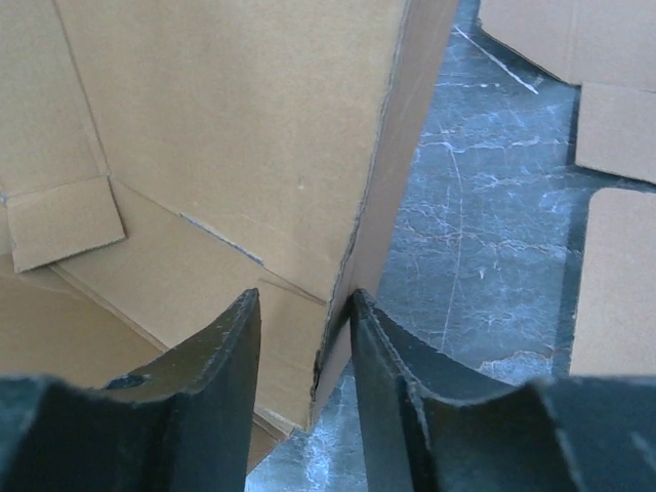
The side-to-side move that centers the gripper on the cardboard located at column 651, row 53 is 183 mm right.
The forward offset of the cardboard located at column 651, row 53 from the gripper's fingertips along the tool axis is 146 mm.
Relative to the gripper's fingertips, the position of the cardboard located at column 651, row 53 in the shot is higher.
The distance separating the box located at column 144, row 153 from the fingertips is 115 mm.
